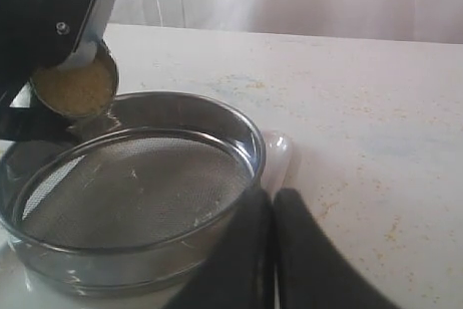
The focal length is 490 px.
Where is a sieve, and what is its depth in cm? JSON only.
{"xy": [119, 212], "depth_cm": 40.5}
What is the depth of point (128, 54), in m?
0.72
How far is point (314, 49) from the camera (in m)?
0.70
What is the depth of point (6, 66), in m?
0.29
